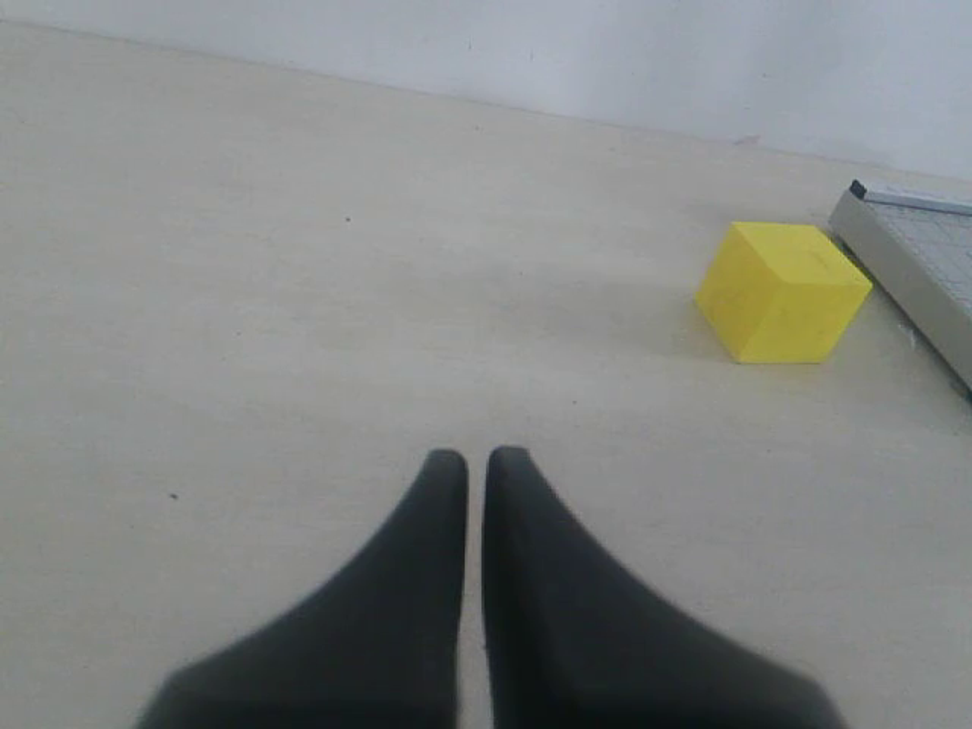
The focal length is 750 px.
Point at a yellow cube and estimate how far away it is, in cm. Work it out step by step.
Location: (781, 295)
Opposite edges: (717, 256), (840, 334)
Apparent size = √((840 − 717)² + (334 − 256)²) = 146 px
Physical size ≈ 8.3 cm
Distance = focal length × physical size / apparent size = 750 × 8.3 / 146 = 42.6 cm
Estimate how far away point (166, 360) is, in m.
0.35
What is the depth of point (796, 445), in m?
0.39
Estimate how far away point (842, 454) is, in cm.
39.3
